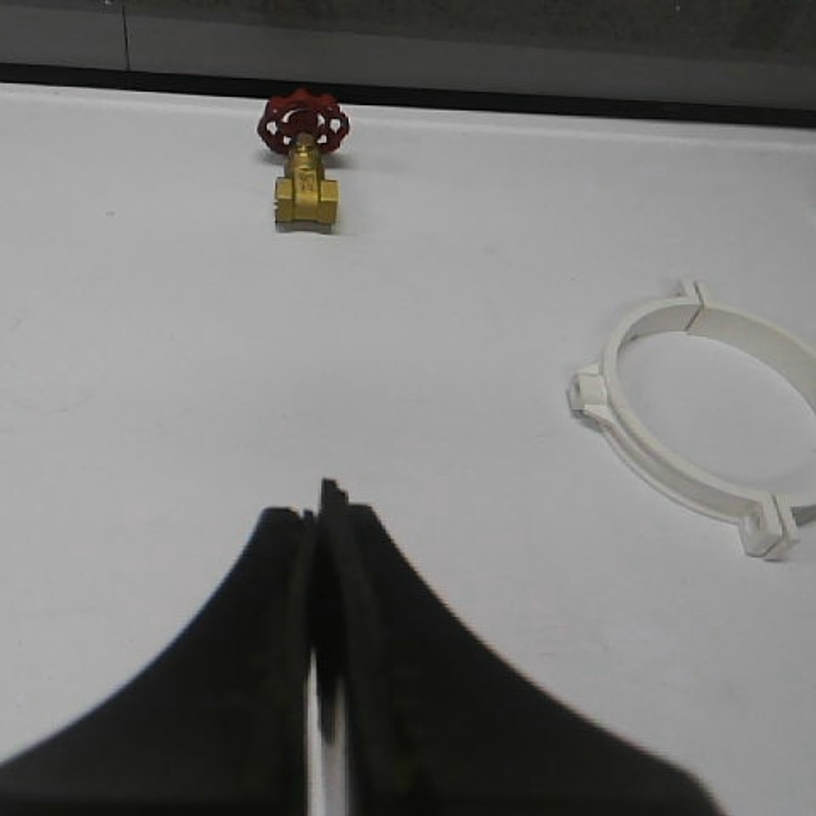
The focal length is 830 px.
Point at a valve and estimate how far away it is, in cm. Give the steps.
Position in the image: (303, 126)
Opposite edges: (299, 219), (305, 88)
Apparent size = sqrt((305 - 299)**2 + (219 - 88)**2) = 131 px
Physical size ~ 7.5 cm
Distance from the camera = focal length * physical size / apparent size = 830 * 7.5 / 131 = 47.5 cm
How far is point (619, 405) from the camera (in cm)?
38.6
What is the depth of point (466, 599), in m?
0.34
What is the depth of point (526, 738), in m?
0.07
